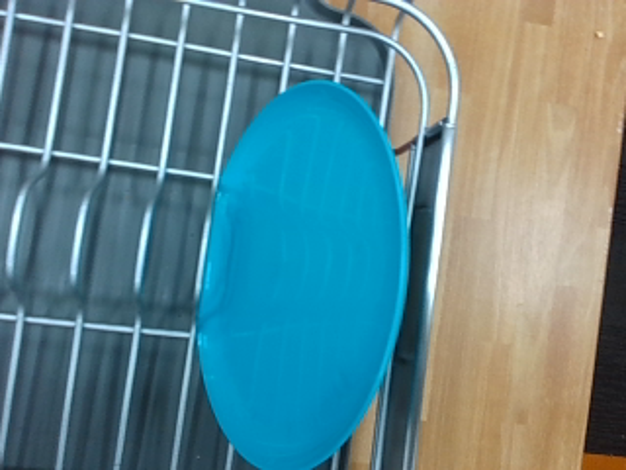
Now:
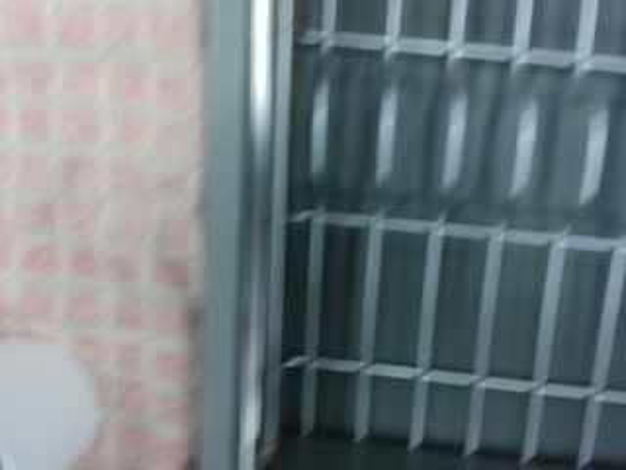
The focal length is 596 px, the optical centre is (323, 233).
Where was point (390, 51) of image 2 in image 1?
out of view
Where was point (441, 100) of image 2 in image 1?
out of view
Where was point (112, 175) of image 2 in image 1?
out of view
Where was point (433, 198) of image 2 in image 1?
out of view
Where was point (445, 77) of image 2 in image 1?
out of view
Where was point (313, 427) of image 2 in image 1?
out of view
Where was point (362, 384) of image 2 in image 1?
out of view
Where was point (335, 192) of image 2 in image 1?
out of view
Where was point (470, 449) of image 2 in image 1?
out of view
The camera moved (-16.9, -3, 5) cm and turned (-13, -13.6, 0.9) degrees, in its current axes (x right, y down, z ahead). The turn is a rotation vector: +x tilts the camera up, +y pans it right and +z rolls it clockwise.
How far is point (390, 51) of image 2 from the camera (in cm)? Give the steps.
Match in image 1: out of view, so can't triangulate
Estimated depth ≈ 31.2 cm
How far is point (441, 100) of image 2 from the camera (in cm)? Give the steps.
Match in image 1: out of view, so can't triangulate
Estimated depth ≈ 31.5 cm
